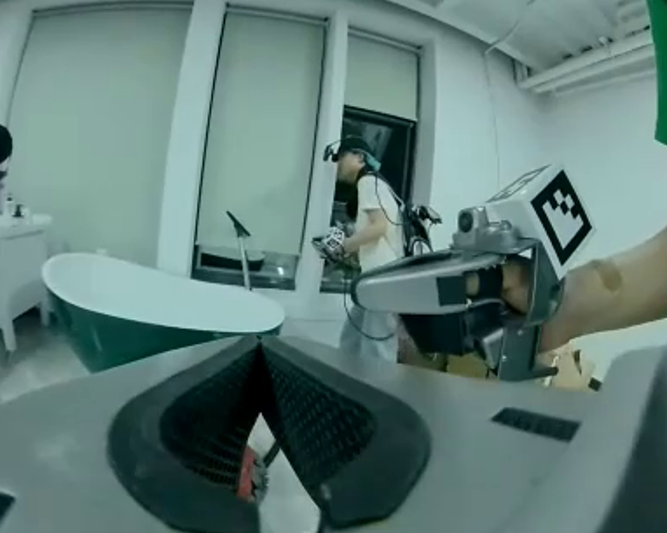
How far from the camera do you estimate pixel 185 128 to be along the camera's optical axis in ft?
4.251

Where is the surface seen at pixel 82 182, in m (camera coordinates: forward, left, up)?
(1.241, 1.727, 0.525)

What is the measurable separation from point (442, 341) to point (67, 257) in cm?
163.5

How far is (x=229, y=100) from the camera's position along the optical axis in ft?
4.895

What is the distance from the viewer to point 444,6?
1391 millimetres

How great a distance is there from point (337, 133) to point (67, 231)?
6.908ft

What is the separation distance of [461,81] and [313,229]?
1.749 m

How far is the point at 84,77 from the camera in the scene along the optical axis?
101.8 centimetres

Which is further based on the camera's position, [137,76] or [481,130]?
[481,130]

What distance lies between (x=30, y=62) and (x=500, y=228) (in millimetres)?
2870

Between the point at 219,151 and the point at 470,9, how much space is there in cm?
220.7

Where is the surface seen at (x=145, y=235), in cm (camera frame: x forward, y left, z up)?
(151.5, 128.0, 17.5)

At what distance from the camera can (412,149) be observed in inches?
82.49

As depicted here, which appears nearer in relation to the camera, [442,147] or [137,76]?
[137,76]

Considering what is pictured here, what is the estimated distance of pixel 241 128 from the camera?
157.9 centimetres

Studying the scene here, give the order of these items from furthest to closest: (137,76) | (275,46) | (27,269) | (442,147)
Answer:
(442,147) > (275,46) > (137,76) > (27,269)

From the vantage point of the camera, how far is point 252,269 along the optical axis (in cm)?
192.0

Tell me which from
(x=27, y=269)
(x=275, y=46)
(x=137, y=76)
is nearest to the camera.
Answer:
(x=27, y=269)

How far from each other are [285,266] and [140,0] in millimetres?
2406

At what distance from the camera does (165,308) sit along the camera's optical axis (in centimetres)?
134.2

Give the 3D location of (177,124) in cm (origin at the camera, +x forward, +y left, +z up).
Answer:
(126.9, 93.4, 86.2)

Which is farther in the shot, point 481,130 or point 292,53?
point 481,130

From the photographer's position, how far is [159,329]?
3.074 feet
